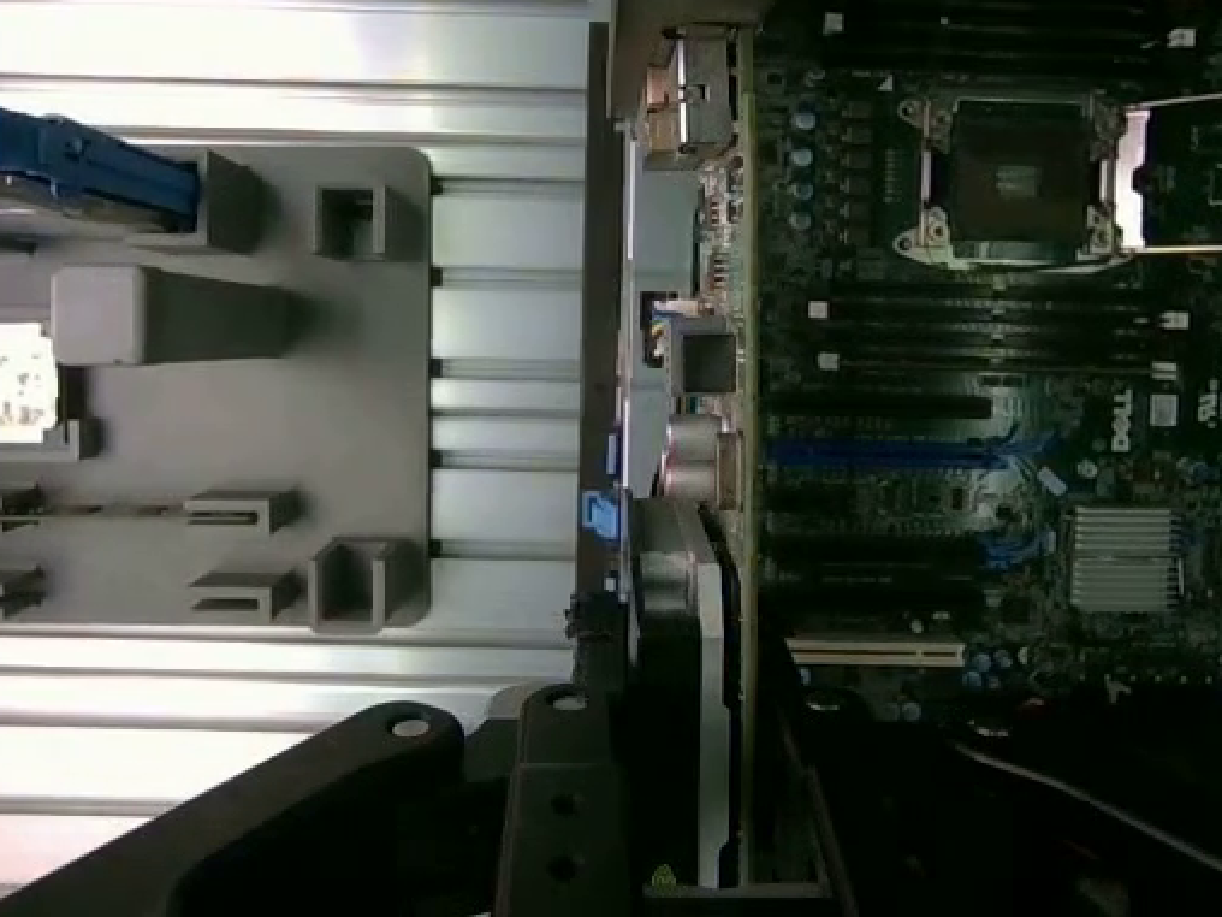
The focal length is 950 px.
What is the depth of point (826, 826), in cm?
8.4
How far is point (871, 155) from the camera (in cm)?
39.6
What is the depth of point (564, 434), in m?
0.419
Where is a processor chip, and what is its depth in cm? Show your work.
Position in the image: (6, 376)
Edges: (6, 323), (6, 444)
Size in the image = 444 - 323 = 121 px
Real size: about 5.1 cm
Distance from the camera = focal length * real size / size in the image = 950 * 5.1 / 121 = 40.0 cm
